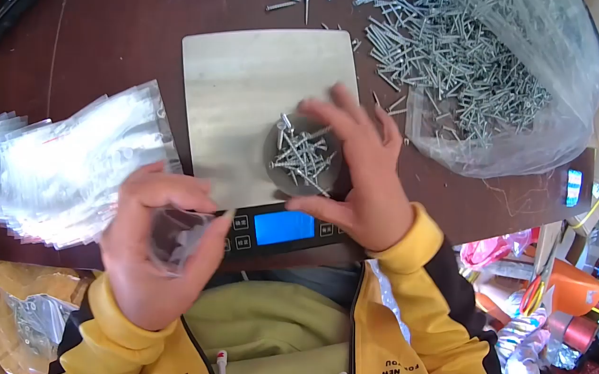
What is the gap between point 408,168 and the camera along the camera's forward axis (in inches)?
13.14

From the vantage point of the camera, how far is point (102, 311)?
0.516 ft

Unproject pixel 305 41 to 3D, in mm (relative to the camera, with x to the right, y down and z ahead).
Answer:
(7, -136, 248)

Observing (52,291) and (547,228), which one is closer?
(52,291)

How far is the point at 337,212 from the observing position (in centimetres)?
23.8

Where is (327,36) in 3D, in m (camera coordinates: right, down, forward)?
(0.030, -0.146, 0.255)

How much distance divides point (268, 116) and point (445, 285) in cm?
22.8

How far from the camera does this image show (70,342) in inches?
6.56

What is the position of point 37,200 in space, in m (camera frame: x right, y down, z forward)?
(-0.282, 0.015, 0.219)

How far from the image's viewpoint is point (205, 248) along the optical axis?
0.557ft

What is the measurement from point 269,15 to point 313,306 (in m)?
0.319

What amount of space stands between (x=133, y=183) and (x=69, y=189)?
0.572ft

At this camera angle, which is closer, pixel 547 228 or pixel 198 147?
pixel 198 147

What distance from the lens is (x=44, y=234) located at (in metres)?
0.226

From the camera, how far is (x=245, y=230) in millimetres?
276

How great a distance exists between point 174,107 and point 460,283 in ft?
1.126

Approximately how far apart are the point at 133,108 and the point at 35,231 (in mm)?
183

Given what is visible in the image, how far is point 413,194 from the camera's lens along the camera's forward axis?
13.54 inches

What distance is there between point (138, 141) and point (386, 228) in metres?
0.245

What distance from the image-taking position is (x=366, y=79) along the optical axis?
31.0cm
